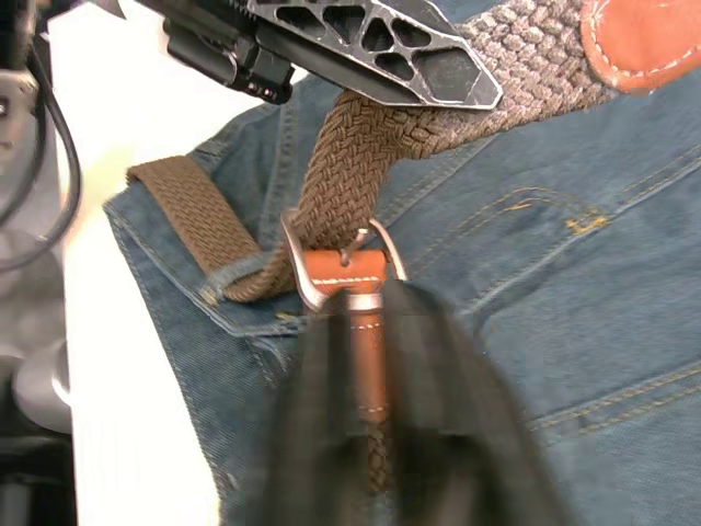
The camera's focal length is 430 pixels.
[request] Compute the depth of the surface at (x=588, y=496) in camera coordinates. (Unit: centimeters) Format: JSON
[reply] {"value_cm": 14.9}
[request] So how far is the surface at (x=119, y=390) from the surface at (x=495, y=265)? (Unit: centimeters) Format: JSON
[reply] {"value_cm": 20.0}
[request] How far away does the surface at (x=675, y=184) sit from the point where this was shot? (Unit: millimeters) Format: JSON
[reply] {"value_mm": 207}
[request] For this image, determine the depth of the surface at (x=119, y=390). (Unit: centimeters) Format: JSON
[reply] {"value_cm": 22.0}
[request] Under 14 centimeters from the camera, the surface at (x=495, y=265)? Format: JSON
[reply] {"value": false}
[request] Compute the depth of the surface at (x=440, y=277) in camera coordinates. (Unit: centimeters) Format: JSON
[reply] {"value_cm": 20.5}
